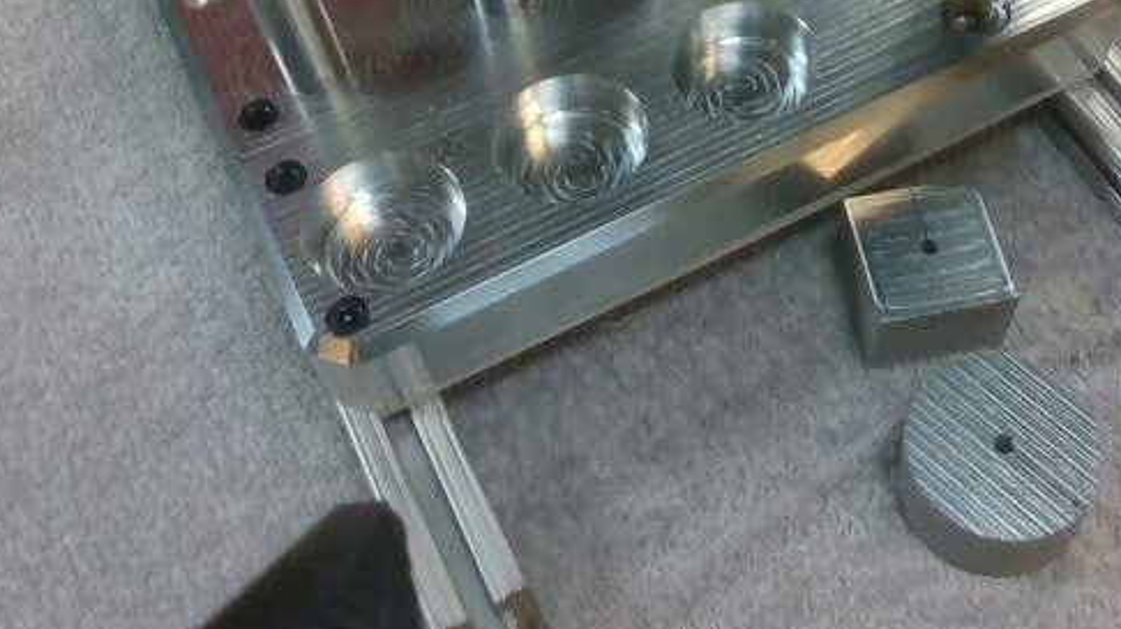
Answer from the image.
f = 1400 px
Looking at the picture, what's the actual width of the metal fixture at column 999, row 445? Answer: The true width of the metal fixture at column 999, row 445 is 4.8 cm.
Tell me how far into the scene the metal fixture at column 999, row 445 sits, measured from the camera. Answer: From the viewpoint of this photo, the metal fixture at column 999, row 445 is 35.1 cm away.
